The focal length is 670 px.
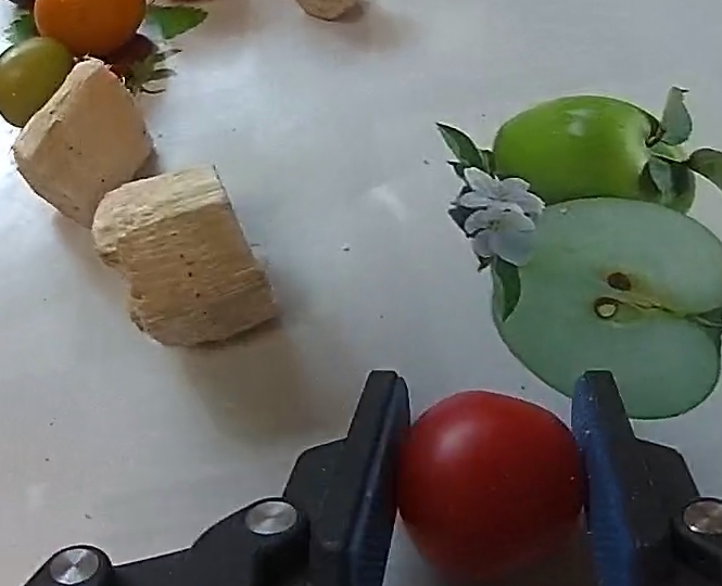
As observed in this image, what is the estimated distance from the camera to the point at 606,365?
0.134 metres

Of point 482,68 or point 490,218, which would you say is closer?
point 490,218

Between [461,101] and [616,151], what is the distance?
0.044 m

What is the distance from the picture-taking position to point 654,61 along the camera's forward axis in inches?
7.07

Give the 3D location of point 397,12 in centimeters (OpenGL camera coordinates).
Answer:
(1.0, 8.7, -19.7)

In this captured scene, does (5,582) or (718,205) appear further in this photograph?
(718,205)

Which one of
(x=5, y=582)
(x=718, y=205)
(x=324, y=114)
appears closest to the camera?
(x=5, y=582)

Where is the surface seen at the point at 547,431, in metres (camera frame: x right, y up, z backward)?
(0.029, -0.023, -0.103)

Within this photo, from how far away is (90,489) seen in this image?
5.09 inches

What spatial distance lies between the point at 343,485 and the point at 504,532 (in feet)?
0.089

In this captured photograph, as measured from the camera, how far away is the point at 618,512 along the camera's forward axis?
8.0cm

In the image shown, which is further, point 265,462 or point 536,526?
point 265,462

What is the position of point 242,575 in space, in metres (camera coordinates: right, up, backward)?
(-0.015, -0.033, -0.074)

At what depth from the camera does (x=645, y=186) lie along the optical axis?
15.6cm

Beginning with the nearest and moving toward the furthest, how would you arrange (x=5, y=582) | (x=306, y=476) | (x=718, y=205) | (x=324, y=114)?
1. (x=306, y=476)
2. (x=5, y=582)
3. (x=718, y=205)
4. (x=324, y=114)

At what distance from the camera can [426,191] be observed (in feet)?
0.526

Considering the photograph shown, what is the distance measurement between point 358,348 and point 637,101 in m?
0.106

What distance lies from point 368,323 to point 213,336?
33 mm

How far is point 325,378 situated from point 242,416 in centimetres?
1.9

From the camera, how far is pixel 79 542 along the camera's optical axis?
124 millimetres

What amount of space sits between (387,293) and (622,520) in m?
0.080

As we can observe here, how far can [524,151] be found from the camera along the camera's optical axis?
0.164 meters

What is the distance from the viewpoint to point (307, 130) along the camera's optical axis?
17.3 cm
